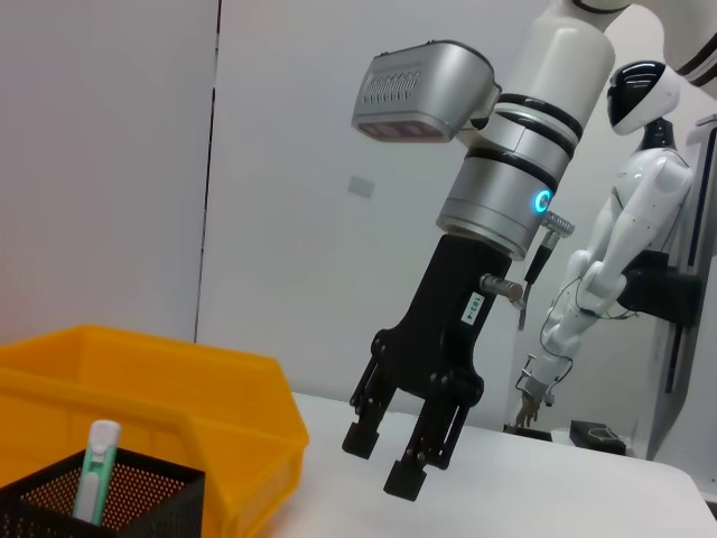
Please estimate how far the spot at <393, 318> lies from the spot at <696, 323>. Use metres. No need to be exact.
Approximately 1.34 metres.
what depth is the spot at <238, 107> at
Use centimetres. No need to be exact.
Close to 83 centimetres.
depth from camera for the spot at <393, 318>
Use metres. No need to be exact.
I'd estimate 0.82 metres.
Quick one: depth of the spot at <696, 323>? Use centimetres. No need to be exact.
Estimated at 183 centimetres.
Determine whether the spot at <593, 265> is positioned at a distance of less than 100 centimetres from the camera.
no
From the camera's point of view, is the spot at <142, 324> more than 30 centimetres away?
yes
